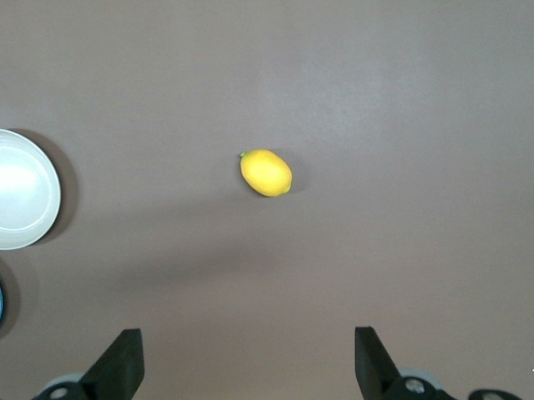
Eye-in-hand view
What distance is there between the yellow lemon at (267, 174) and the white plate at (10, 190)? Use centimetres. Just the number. 42.5
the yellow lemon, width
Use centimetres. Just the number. 8.0
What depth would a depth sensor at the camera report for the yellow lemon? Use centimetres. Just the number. 55.0
